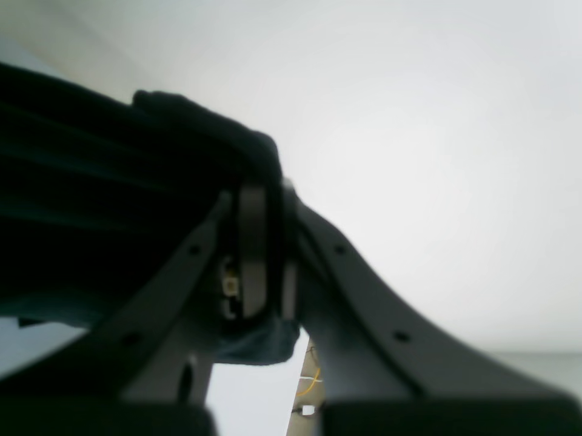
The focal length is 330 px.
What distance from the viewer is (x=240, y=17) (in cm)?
46.9

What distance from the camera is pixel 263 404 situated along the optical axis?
0.577 metres

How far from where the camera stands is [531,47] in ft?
1.460

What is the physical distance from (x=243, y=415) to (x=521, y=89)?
655 millimetres

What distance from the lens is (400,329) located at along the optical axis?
0.199 feet

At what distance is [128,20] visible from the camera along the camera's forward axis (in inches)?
19.96

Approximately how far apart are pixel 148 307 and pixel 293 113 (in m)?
0.556

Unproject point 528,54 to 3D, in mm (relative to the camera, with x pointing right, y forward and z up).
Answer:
(309, 451, 214)

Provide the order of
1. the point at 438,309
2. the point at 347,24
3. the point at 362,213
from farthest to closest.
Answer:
1. the point at 438,309
2. the point at 362,213
3. the point at 347,24

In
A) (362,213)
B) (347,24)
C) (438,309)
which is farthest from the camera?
(438,309)

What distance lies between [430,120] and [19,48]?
0.678 metres

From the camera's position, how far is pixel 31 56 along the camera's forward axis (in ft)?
1.712

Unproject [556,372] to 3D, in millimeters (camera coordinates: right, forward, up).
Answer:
(811, 1063, -474)

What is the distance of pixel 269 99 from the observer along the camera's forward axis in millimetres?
568

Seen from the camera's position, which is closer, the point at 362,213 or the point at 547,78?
the point at 547,78

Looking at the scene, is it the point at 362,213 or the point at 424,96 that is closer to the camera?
the point at 424,96

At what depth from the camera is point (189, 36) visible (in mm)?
507

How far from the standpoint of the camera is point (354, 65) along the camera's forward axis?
1.620ft

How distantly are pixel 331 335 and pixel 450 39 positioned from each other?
0.490 metres

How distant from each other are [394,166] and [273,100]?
254mm

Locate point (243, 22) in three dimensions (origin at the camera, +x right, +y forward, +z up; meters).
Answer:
(-0.070, 0.475, 0.282)

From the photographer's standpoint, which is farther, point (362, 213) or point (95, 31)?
point (362, 213)

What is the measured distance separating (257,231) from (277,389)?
589mm
